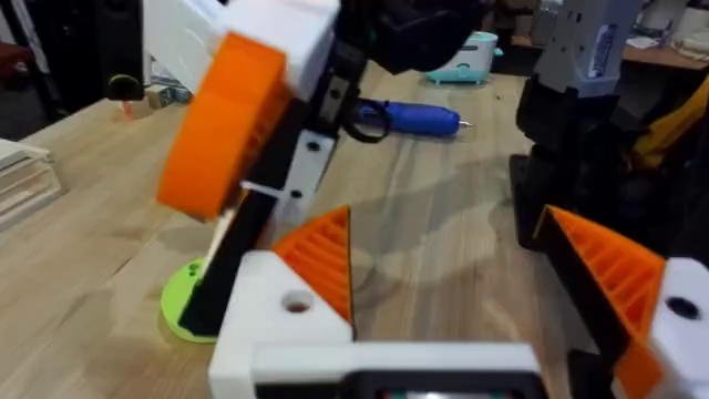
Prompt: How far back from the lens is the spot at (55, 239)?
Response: 0.420 m

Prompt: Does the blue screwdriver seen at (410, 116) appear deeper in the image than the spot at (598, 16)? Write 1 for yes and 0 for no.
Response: 1

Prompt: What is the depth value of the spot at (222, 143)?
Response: 0.138 m

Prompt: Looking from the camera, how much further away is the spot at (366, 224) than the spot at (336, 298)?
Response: 0.323 m

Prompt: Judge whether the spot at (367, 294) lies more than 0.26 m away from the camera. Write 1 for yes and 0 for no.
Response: 1

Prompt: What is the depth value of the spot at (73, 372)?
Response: 0.303 m

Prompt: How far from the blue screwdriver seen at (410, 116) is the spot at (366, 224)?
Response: 0.242 m

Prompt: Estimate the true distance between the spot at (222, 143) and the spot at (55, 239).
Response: 0.391 m

